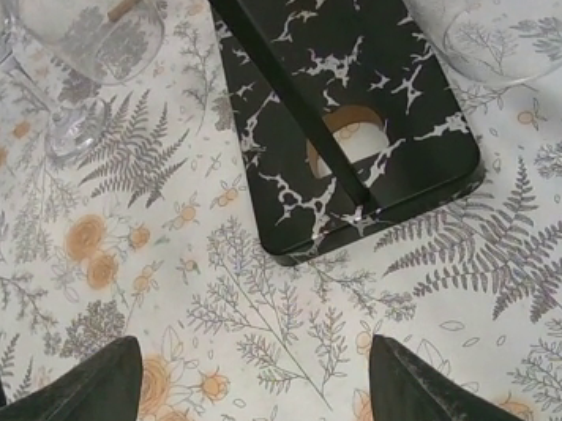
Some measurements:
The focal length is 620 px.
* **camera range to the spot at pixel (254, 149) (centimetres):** 42.7
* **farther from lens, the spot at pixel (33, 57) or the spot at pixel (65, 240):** spot at pixel (33, 57)
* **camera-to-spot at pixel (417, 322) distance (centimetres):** 34.1
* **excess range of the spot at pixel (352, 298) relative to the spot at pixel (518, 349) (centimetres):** 5.3
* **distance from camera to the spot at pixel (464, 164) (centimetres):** 35.2
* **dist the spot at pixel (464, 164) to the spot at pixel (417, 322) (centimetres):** 9.2
